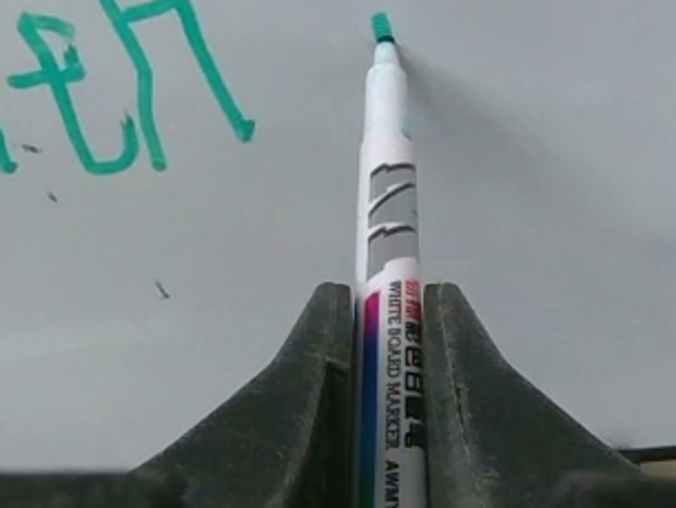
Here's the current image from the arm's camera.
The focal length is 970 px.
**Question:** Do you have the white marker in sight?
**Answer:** yes

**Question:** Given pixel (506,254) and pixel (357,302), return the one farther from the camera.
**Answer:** pixel (506,254)

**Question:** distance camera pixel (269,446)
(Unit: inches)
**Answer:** 3.4 inches

